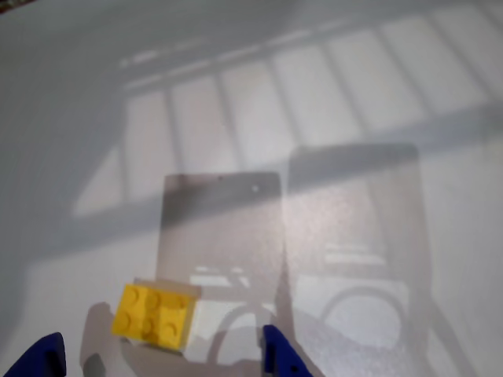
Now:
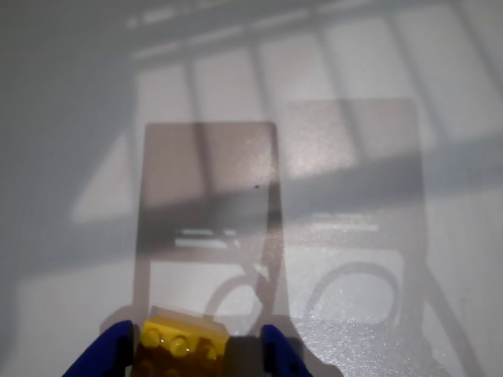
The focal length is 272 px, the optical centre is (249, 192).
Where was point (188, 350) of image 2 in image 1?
moved
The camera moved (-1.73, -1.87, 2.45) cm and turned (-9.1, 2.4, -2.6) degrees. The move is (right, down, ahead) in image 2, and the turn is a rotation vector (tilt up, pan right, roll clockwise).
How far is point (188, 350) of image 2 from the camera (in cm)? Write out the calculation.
Match in image 1: it moved, so can't triangulate
Depth by eye ≈ 9.5 cm
